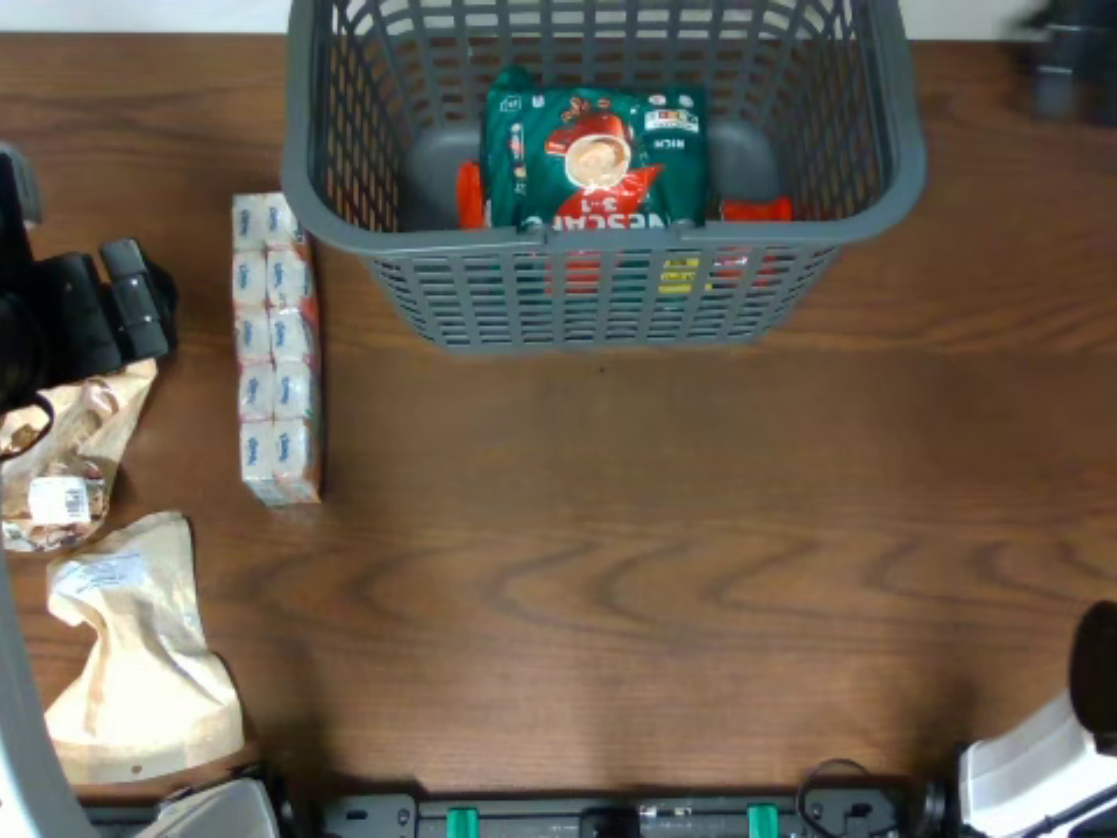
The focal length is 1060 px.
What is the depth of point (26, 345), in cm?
52.1
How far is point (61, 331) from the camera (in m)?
0.563
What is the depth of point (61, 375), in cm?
57.5
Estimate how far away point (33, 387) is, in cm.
57.5
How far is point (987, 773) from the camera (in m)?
0.662
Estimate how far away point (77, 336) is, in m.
0.570
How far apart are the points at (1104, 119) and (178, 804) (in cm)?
67.3
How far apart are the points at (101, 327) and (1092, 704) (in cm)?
53.5
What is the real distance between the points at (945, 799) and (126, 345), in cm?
58.8
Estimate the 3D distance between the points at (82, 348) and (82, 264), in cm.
4.5
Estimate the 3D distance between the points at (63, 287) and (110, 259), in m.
0.034
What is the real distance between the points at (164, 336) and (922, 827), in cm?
57.5
